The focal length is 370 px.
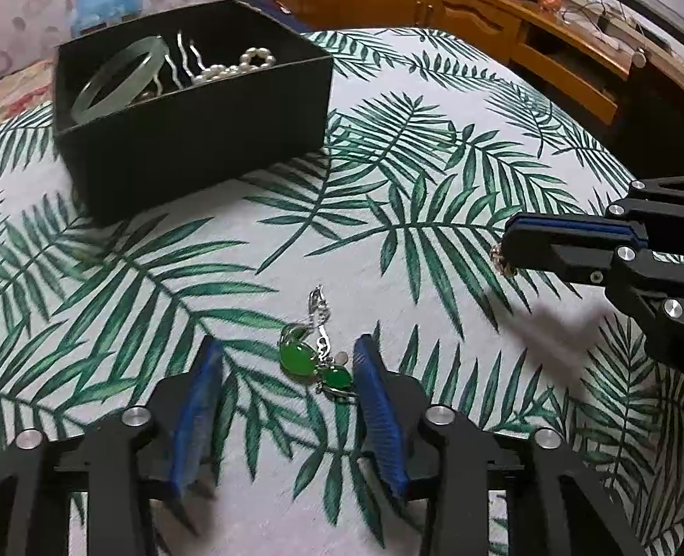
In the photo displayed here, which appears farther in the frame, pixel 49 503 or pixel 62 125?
pixel 62 125

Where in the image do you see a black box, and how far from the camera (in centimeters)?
(193,142), 14.3 centimeters

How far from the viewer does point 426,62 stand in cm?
29.2

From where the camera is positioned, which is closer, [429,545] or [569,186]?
[429,545]

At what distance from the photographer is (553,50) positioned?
0.905 metres

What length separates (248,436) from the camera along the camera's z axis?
4.48 inches

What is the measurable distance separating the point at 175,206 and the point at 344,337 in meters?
0.098

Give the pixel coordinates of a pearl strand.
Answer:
(241,67)

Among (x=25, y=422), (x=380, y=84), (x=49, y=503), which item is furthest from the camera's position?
(x=380, y=84)

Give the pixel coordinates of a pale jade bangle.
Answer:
[120, 79]

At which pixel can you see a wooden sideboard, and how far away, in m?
(472, 15), 0.981 m

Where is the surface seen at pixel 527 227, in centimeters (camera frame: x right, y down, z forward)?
(7.0, -1.7, 12.7)

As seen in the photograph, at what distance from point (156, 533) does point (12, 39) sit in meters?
2.119

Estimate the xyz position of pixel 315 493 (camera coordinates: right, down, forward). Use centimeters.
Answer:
(-0.6, 7.0, 10.7)

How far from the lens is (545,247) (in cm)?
12.5

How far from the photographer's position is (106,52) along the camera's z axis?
0.171 m

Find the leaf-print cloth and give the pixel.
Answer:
(411, 215)

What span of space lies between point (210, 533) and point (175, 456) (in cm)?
5.2

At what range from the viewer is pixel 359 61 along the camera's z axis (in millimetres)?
273

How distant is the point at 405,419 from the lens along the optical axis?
3.30 inches

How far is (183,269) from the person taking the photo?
0.472ft

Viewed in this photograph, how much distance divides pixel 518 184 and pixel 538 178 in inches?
0.93
